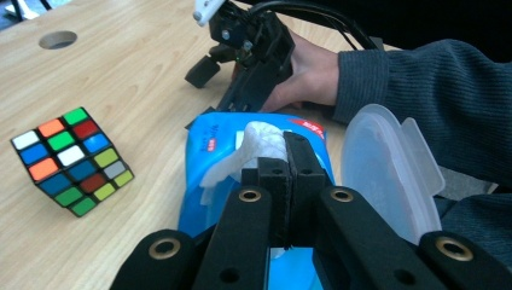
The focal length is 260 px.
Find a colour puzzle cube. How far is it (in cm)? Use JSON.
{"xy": [79, 170], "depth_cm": 19.4}
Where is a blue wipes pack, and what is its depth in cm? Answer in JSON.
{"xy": [228, 135], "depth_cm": 18.9}
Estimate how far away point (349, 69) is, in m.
0.244
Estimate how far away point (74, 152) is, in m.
0.194
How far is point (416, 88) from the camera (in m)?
0.236
